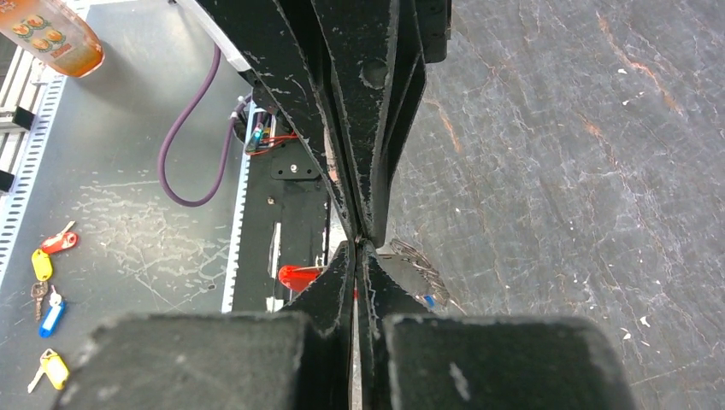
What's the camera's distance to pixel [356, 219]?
The depth is 14.6 cm.
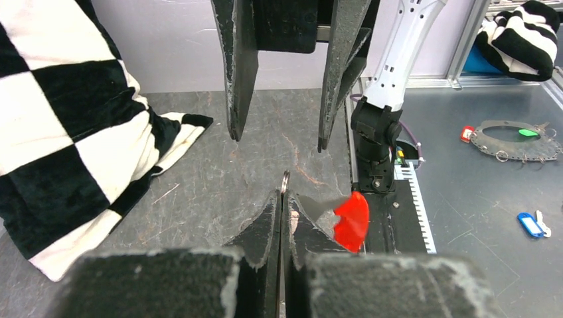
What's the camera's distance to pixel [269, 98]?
The depth is 80.6 cm.
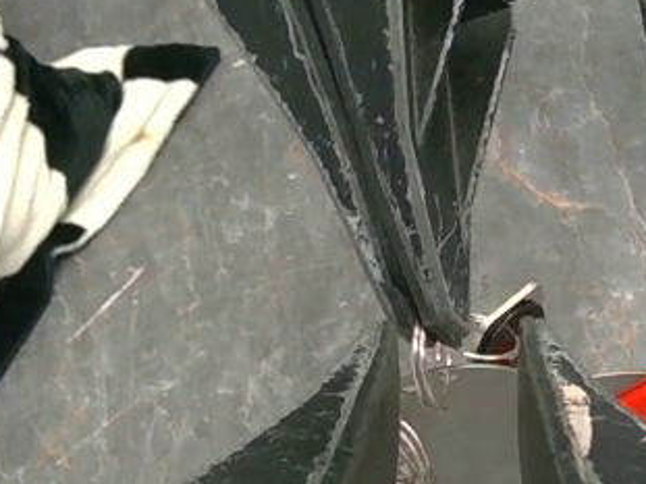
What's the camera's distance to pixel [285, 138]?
The depth is 68.7 cm.
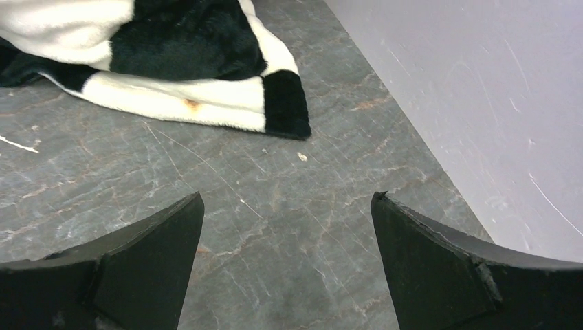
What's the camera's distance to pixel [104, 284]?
The depth is 7.0 cm.
